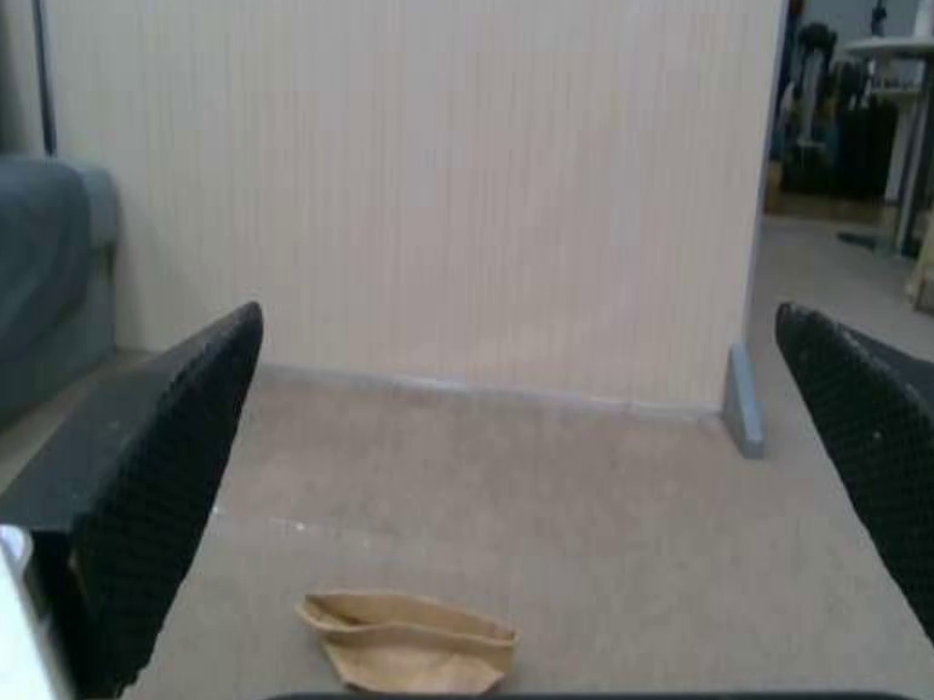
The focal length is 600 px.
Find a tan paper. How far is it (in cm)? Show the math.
Location: (390, 641)
Endpoints: (321, 640), (515, 645)
Apparent size = sqrt((515 - 321)^2 + (645 - 640)^2) = 194 px
Physical size ≈ 18.4 cm
Distance from the camera = focal length * physical size / apparent size = 600 * 18.4 / 194 = 56.9 cm
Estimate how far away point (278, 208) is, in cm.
111.2
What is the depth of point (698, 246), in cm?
105.4
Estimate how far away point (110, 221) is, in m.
1.110
